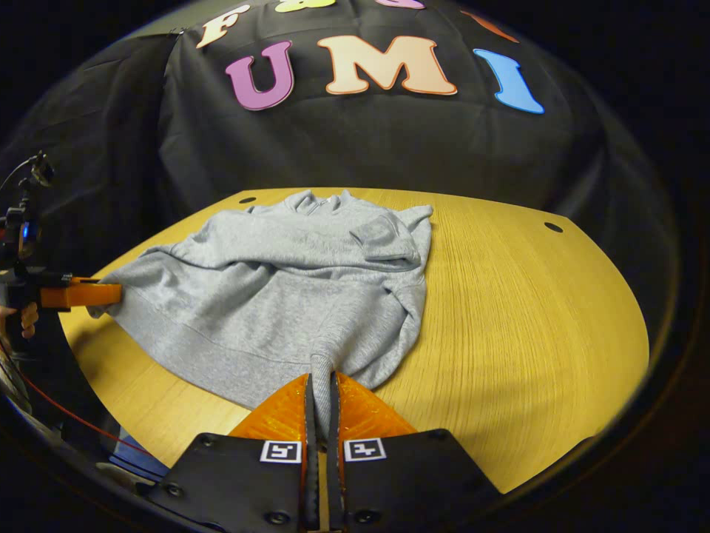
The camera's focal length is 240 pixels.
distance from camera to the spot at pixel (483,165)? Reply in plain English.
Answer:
The spot at pixel (483,165) appears at a camera distance of 0.56 m.
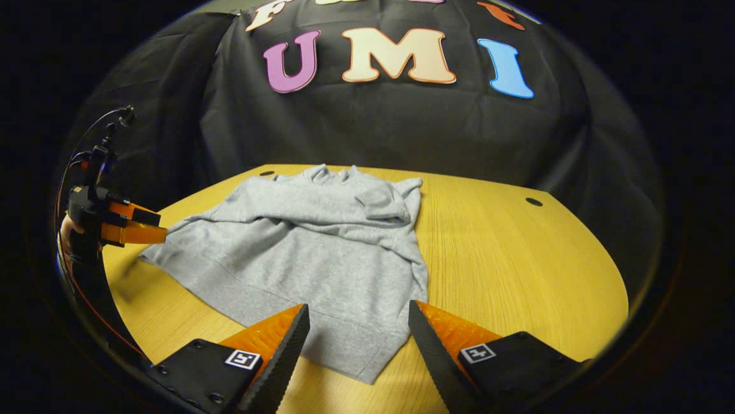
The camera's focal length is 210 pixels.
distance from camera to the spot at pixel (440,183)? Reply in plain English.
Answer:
The spot at pixel (440,183) appears at a camera distance of 0.57 m.
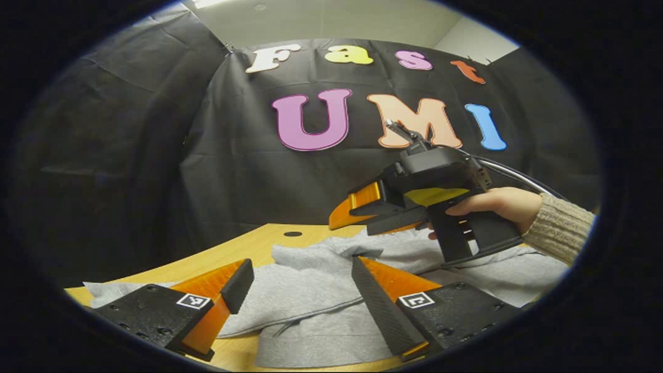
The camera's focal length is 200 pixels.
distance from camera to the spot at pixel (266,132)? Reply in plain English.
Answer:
The spot at pixel (266,132) appears at a camera distance of 0.76 m.
